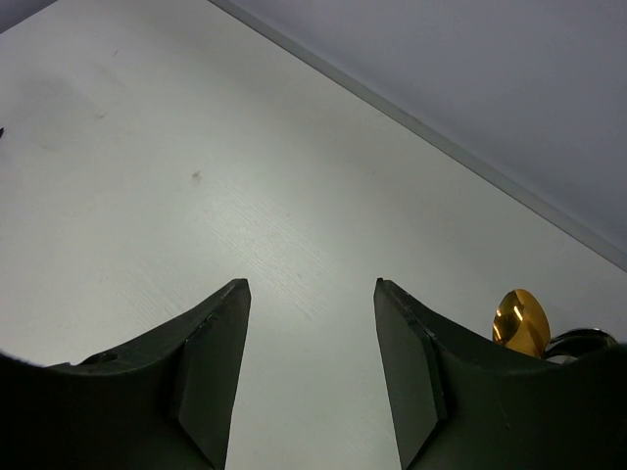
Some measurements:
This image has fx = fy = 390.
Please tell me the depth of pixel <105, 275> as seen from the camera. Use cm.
That's 47 cm.
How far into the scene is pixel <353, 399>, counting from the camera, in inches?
The camera is 16 in from pixel <353, 399>.
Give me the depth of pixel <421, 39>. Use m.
Estimated at 0.48 m.
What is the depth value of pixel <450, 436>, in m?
0.07 m from the camera.
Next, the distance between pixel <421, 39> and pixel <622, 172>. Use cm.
Around 27 cm.
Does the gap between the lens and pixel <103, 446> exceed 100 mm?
no
